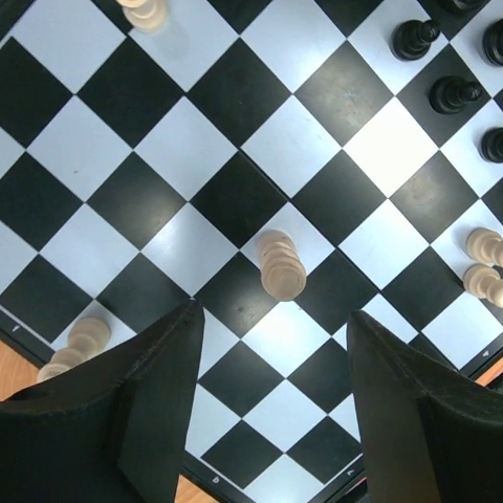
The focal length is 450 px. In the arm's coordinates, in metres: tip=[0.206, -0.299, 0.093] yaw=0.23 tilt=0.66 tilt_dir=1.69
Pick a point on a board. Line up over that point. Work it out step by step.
Board: at (80, 170)
Where the gripper would land: (269, 296)
Offset right in the picture ≈ -0.079 m
Offset up in the picture ≈ 0.044 m
Picture right, in the arm's axes = (cos(yaw), sin(yaw)) = (cos(0.23), sin(0.23)) = (0.974, 0.228)
Picture up, in the arm's axes = (-sin(yaw), cos(yaw)) = (-0.228, 0.974)
Move = offset right × picture right + offset up × picture up = -0.079 × (0.974, 0.228) + 0.044 × (-0.228, 0.974) = (-0.087, 0.025) m
New position = tip + move = (0.206, -0.299) + (-0.087, 0.025) = (0.119, -0.274) m
Distance to move = √((-0.087)² + 0.025²) = 0.091 m
Lined up before the move (within 0.02 m)? 0.091 ≥ 0.02, so no
